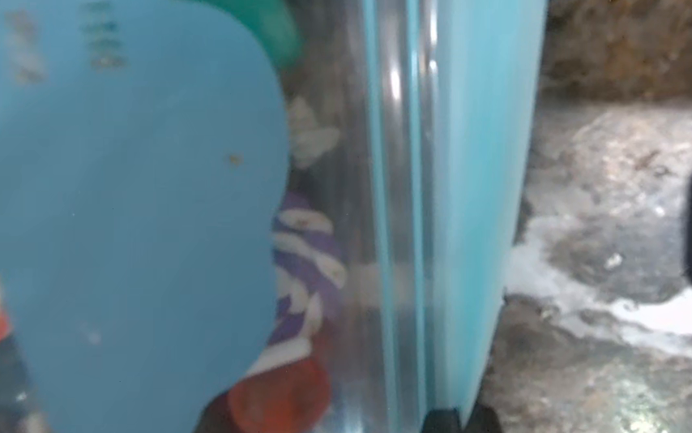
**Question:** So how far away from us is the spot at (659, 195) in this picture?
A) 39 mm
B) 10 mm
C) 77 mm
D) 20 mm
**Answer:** C

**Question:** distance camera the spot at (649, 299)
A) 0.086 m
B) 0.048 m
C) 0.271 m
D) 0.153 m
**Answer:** A

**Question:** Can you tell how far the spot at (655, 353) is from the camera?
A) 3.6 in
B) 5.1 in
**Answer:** A

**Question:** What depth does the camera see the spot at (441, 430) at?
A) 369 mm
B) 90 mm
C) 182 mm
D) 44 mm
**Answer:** B

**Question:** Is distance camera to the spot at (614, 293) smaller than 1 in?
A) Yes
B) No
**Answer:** B

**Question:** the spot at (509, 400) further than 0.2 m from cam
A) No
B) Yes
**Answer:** A

